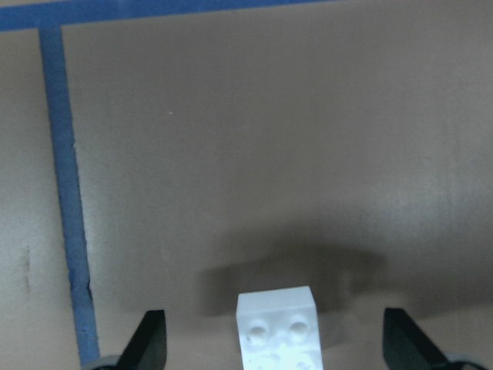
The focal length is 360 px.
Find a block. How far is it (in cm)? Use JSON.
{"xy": [276, 320], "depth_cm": 14.4}
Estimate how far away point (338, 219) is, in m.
0.157
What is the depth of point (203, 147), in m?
0.156
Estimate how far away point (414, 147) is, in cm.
15.2
